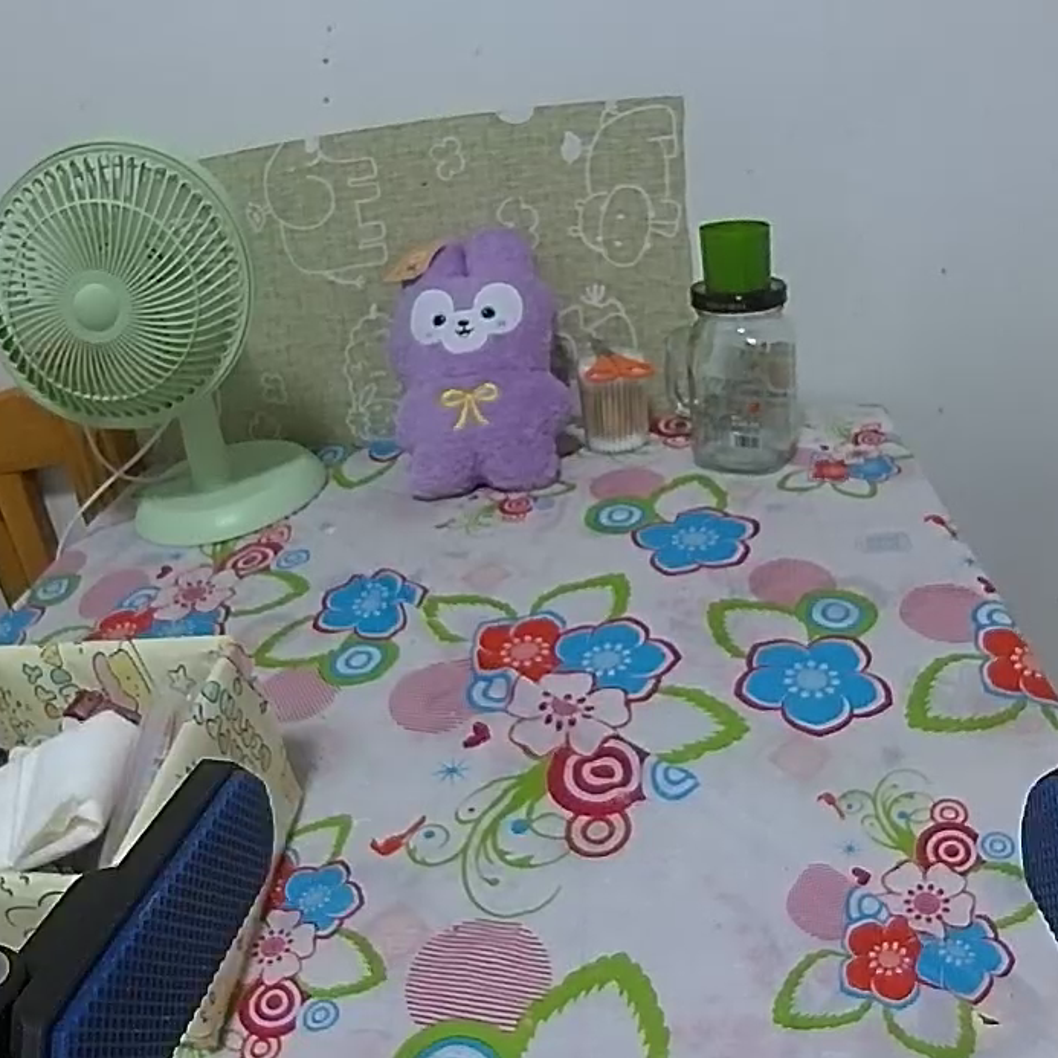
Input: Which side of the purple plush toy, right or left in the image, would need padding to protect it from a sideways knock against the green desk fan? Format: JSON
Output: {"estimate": "left"}
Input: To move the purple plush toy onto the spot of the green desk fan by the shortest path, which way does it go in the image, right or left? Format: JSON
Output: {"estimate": "left"}
